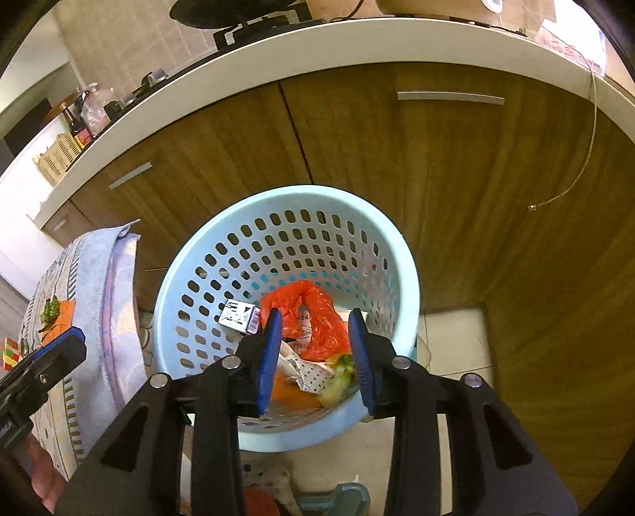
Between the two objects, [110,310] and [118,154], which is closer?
[110,310]

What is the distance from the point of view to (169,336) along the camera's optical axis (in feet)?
0.700

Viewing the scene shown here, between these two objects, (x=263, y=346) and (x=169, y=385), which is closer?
(x=169, y=385)

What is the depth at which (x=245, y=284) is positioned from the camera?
13.42 inches

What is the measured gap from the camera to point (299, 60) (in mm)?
182

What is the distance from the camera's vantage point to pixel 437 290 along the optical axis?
22.74 inches

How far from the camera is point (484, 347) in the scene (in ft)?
2.041

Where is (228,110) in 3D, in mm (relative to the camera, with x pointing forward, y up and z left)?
(240, 177, 106)

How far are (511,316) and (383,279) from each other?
1.720 feet

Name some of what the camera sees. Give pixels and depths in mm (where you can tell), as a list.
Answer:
- pale blue perforated basket (190, 278): 266 mm
- green vegetable stalk (341, 371): 276 mm
- colourful cube (10, 351)
- orange-red bag (313, 318): 329 mm
- thin cable (587, 158)
- small carton (238, 316): 296 mm

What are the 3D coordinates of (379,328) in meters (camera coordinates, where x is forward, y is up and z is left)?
(0.311, -0.094, -0.084)

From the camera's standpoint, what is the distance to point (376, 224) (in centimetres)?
21.2

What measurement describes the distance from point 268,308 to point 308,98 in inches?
10.21

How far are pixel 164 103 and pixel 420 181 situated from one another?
0.360 metres

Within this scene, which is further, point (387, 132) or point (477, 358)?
point (477, 358)

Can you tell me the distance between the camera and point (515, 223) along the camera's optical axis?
1.142 feet

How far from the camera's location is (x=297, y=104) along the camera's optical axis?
0.779 ft

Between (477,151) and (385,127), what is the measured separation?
0.440ft
